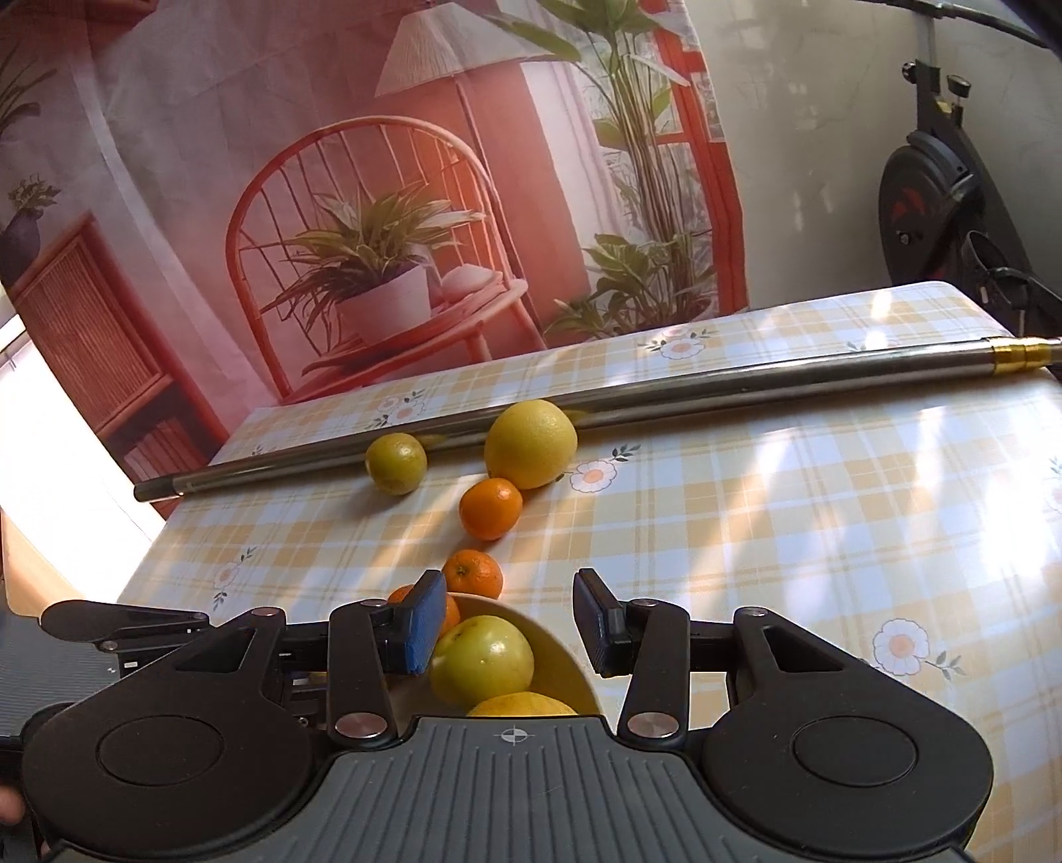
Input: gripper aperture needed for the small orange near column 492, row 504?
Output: About 1.5 in
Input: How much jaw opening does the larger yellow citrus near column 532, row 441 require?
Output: About 2.1 in
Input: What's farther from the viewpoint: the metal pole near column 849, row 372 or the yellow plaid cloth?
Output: The metal pole
